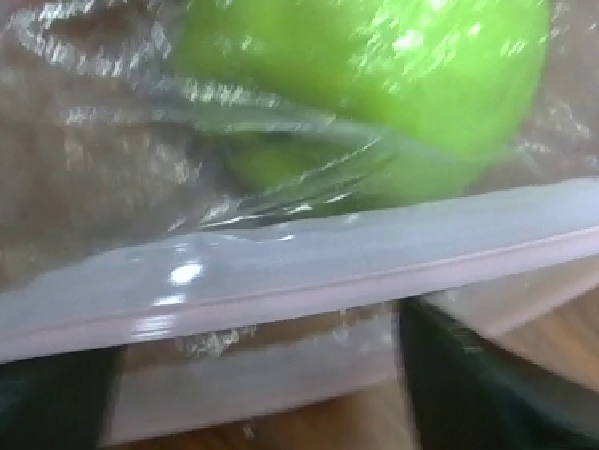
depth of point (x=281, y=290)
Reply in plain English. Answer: Around 11.3 cm.
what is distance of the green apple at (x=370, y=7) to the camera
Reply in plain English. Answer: Depth: 12.7 cm.
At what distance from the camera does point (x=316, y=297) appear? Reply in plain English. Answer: Around 11.5 cm.
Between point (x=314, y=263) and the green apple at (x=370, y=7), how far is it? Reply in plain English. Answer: 5.3 cm or so.
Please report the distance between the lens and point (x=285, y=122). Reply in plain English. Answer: 13.4 cm.
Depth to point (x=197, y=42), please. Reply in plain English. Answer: Roughly 13.7 cm from the viewpoint.
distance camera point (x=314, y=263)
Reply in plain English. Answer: Approximately 11.7 cm.
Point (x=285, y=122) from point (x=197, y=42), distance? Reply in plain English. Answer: The distance is about 2.7 cm.
